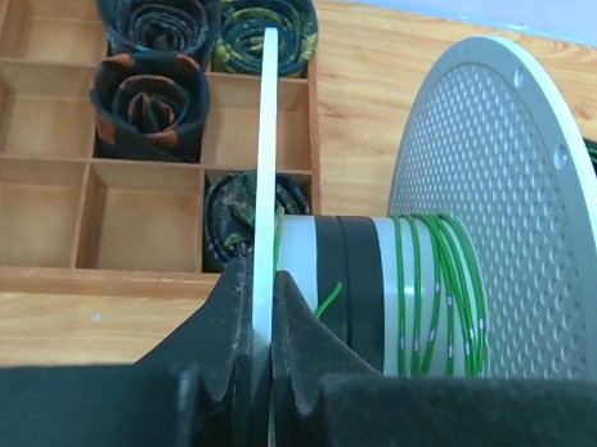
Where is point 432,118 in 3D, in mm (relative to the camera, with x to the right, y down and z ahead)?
(47, -37, 197)

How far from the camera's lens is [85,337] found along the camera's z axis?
1.303 feet

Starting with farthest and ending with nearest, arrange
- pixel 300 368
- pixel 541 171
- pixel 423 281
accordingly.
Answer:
pixel 423 281, pixel 541 171, pixel 300 368

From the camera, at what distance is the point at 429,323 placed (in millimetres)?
156

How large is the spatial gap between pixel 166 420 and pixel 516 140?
126 millimetres

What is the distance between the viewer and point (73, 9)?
0.48 meters

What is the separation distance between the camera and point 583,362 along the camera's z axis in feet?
0.36

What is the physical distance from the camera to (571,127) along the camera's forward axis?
11.8 centimetres

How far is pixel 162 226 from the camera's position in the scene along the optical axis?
0.43m

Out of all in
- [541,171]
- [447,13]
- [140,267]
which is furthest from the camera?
[447,13]

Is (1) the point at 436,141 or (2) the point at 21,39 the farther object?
(2) the point at 21,39

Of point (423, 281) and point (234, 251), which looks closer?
point (423, 281)

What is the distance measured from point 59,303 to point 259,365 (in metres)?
0.36

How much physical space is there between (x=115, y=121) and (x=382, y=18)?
1.026 ft

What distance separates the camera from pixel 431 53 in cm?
55.5

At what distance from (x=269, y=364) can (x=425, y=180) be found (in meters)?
0.13

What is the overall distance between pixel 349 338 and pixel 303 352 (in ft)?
0.22

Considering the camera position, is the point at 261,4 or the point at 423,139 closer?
the point at 423,139

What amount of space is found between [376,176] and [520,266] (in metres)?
0.36

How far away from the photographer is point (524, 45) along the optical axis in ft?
1.90

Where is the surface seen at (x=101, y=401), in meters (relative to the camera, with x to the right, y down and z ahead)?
(-0.012, 0.011, 0.033)

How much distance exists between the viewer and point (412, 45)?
1.816ft

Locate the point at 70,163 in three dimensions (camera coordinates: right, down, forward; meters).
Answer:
(-0.168, -0.044, 0.398)
